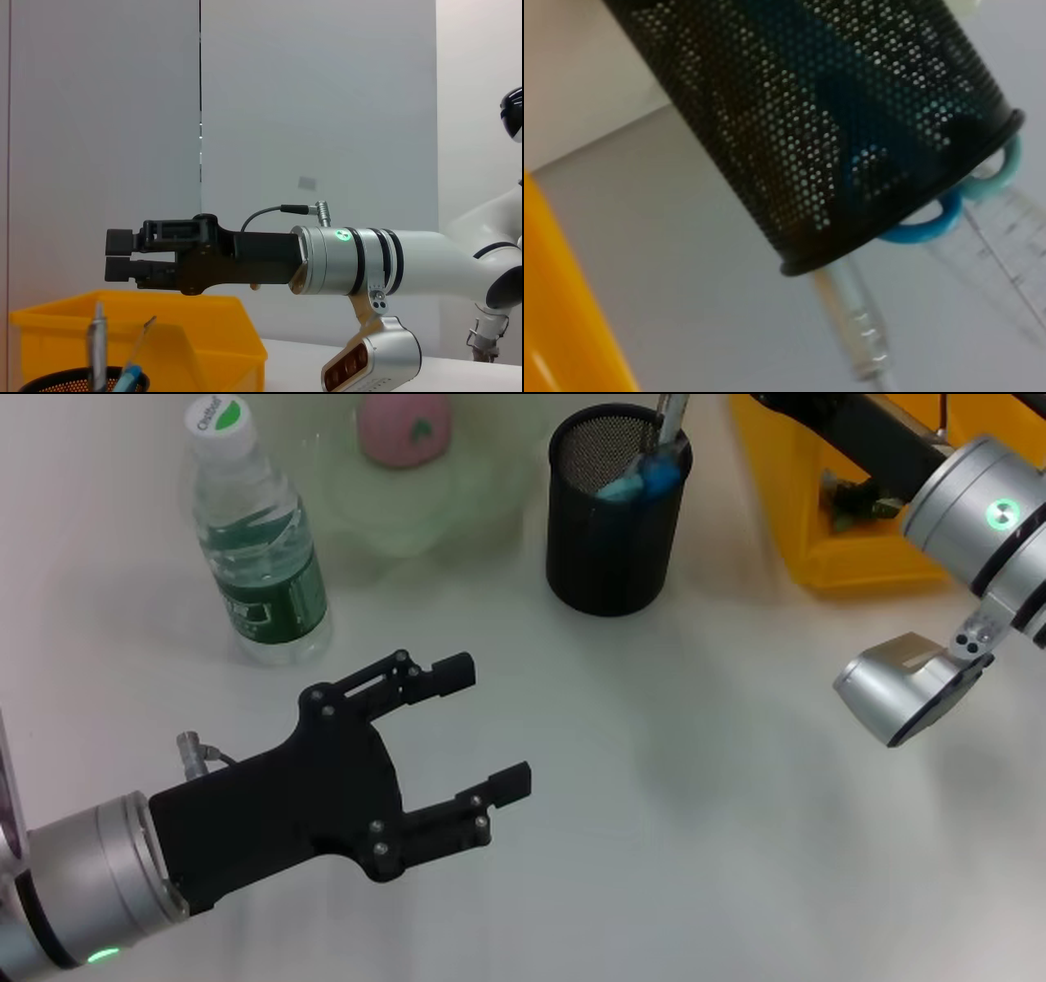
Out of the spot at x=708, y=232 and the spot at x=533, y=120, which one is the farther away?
The spot at x=708, y=232.

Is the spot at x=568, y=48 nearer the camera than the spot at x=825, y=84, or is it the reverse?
The spot at x=825, y=84.

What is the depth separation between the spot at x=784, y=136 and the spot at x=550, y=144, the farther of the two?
Approx. 0.173 meters.

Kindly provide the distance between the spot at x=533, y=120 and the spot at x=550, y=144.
Approx. 0.058 meters.

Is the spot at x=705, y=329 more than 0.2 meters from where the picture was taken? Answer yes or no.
Yes.

